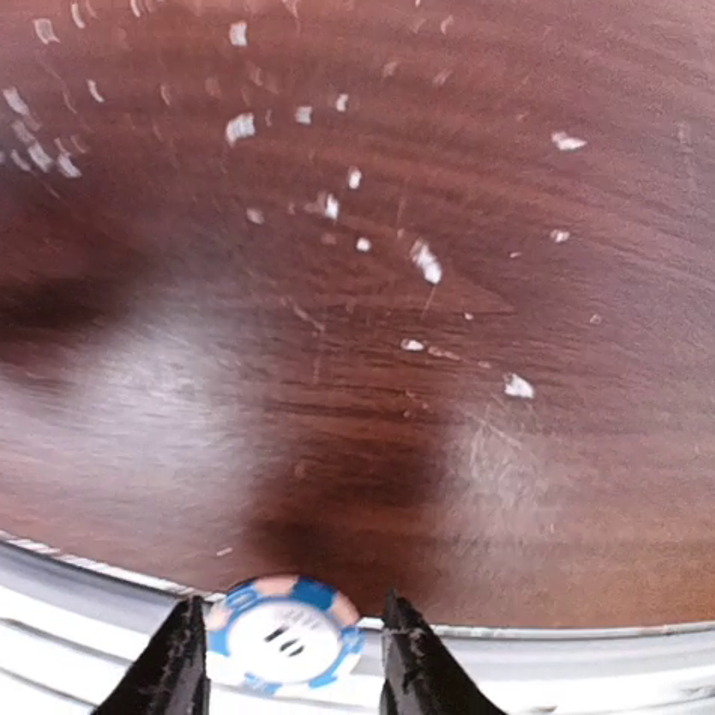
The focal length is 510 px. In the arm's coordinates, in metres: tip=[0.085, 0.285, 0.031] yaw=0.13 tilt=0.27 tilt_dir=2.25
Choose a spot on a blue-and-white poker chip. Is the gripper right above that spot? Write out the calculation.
Blue-and-white poker chip: at (285, 635)
Going straight down, the gripper lands at: (306, 560)
Offset right in the image ≈ -0.005 m
Offset up in the image ≈ -0.025 m
Image right, in the arm's axes = (cos(yaw), sin(yaw)) = (cos(0.13), sin(0.13)) = (0.992, 0.130)
Image up, in the arm's axes = (-sin(yaw), cos(yaw)) = (-0.130, 0.992)
Move = offset right × image right + offset up × image up = -0.005 × (0.992, 0.130) + (-0.025) × (-0.130, 0.992) = (-0.002, -0.025) m
Goal = tip + move = (0.085, 0.285) + (-0.002, -0.025) = (0.083, 0.260) m
Distance to move = √((-0.002)² + (-0.025)²) = 0.025 m
Lined up (within 0.02 m)? 0.025 ≥ 0.02, so no
